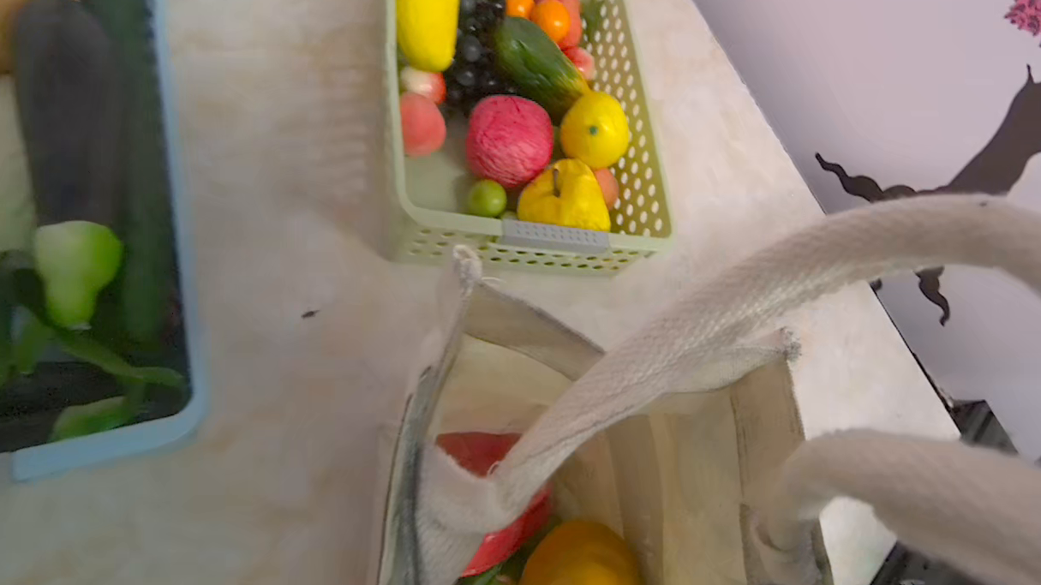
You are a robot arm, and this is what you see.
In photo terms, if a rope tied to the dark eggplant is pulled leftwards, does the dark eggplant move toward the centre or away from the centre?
away from the centre
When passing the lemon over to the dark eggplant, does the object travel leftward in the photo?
yes
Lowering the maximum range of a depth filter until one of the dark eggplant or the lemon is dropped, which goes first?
the lemon
